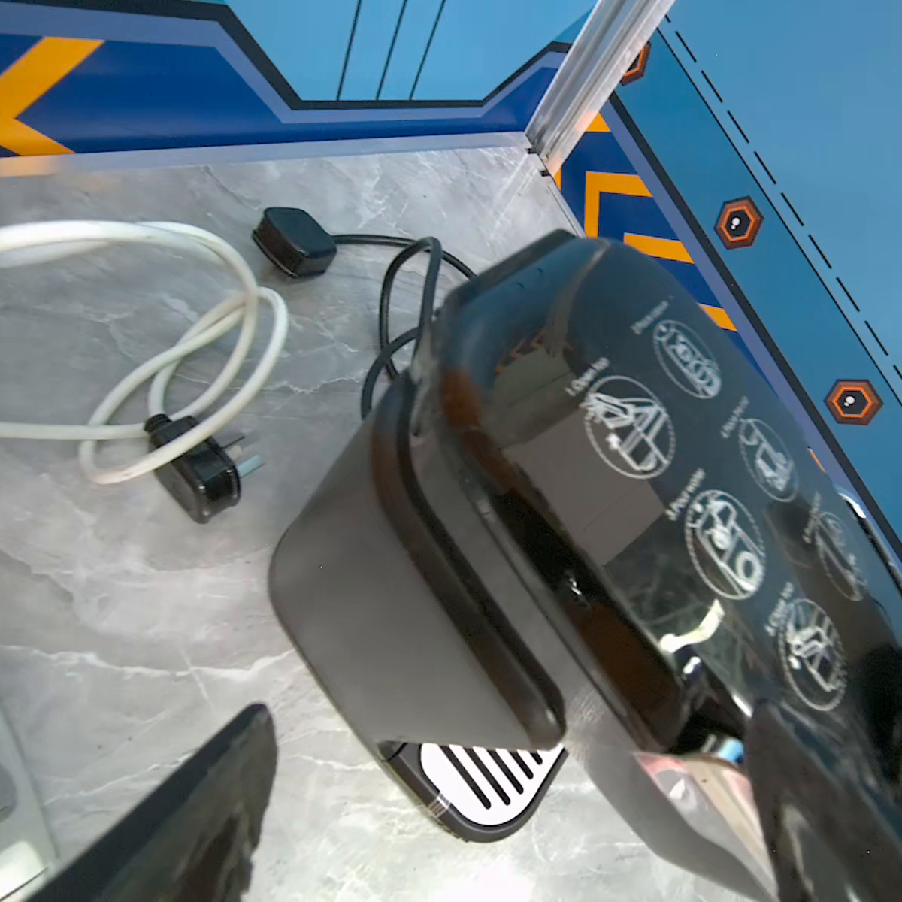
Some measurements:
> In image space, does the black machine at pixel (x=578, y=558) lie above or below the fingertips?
Above
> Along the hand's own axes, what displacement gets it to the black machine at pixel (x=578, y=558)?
Right 0.013 meters, then up 0.022 meters, then forward 0.020 meters
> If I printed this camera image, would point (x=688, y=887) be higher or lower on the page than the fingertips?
Lower
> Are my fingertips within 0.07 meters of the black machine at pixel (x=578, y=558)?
Yes
